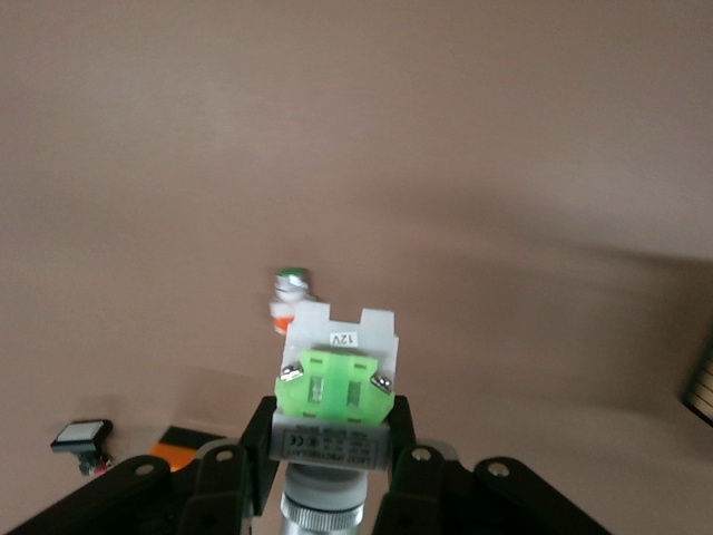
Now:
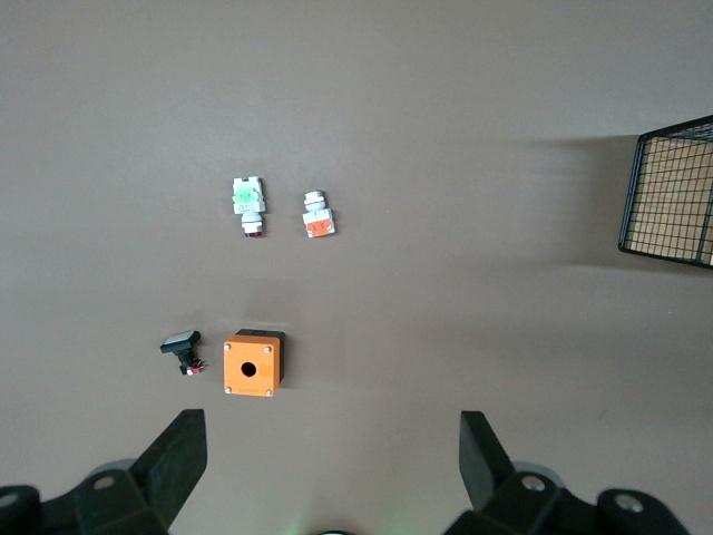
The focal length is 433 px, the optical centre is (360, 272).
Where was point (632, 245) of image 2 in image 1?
[698, 403]
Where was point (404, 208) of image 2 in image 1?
[414, 309]
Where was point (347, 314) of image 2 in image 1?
hidden
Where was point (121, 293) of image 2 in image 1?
[3, 359]
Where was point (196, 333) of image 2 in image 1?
[108, 424]
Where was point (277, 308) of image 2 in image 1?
[223, 407]
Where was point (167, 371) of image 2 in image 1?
[64, 463]
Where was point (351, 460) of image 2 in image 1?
out of view
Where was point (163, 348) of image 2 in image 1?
[55, 445]
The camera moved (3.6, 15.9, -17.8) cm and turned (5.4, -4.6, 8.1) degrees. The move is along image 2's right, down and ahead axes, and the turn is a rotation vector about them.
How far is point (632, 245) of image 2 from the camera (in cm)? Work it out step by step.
Match in image 1: (698, 403)
Lens distortion: small
Corrected for the turn = (698, 403) rotated by (-5.4, 4.6, -8.1) degrees = (790, 403)
Parallax in x = 790 − 632 = 158 px
Pixels from centre = 790 − 360 = 430 px
Depth = (focal length × move right − pixels from centre × move ahead) ÷ parallax = (433 × 3.6 − 430 × (-17.8)) ÷ 158 = (1558.8 − (-7654)) ÷ 158 = 9212.8 ÷ 158 = 58.3 cm
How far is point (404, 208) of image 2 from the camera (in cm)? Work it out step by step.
Match in image 1: (414, 309)
Lens distortion: small
Corrected for the turn = (414, 309) rotated by (-5.4, 4.6, -8.1) degrees = (458, 341)
Parallax in y = 341 − 208 = 133 px
Pixels from centre = 341 − 272 = 69 px
Depth = (focal length × move down − pixels from centre × move ahead) ÷ parallax = (433 × 15.9 − 69 × (-17.8)) ÷ 133 = (6884.7 − (-1228.2)) ÷ 133 = 8112.9 ÷ 133 = 61.0 cm
